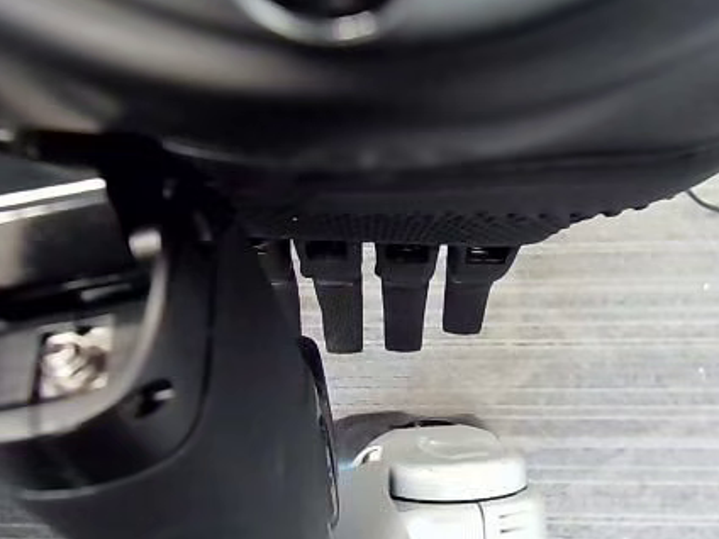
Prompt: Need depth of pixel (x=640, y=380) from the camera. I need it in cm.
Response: Roughly 52.3 cm

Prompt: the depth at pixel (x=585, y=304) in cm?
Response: Roughly 53.4 cm

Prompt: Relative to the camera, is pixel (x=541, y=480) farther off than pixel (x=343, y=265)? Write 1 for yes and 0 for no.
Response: 1

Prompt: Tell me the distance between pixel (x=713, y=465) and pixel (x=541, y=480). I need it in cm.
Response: Roughly 18.0 cm

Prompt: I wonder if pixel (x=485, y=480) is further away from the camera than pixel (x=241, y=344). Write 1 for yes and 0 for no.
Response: 1

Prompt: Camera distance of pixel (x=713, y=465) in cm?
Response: Roughly 50.3 cm

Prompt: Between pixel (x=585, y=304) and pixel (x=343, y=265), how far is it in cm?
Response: Roughly 48.3 cm

